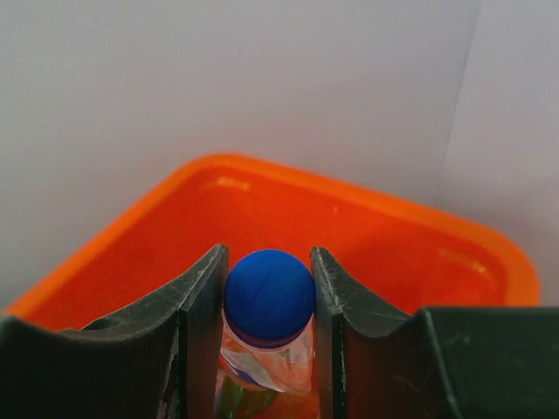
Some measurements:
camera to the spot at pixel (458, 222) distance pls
The depth is 27.8 centimetres.

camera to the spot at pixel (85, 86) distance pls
The depth is 36.1 centimetres.

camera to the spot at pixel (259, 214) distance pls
The depth is 38.0 centimetres.

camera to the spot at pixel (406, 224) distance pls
The depth is 29.0 centimetres.

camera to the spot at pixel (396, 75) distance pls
The depth is 44.0 centimetres.

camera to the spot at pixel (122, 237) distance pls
The depth is 30.4 centimetres.

